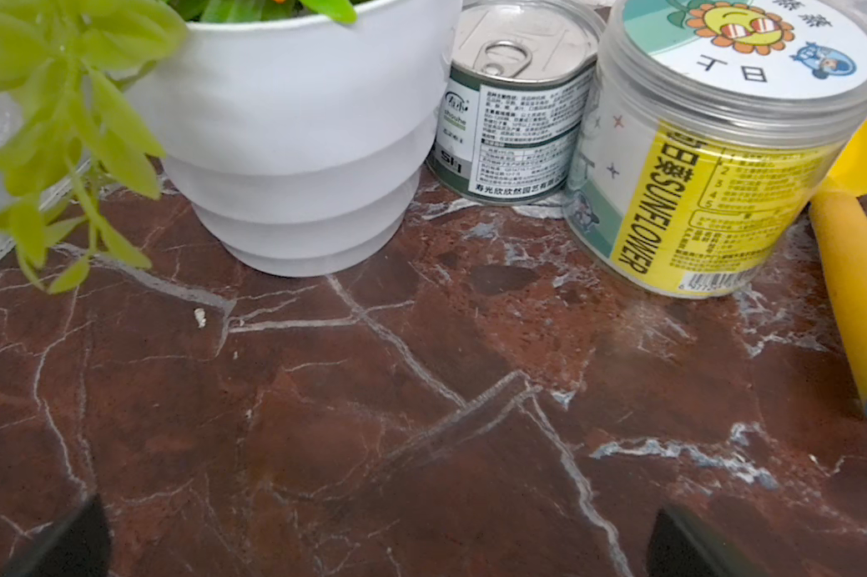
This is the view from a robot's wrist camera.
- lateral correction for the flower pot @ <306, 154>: left
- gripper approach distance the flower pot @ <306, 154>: 0.094 m
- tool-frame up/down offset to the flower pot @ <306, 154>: 0.028 m up
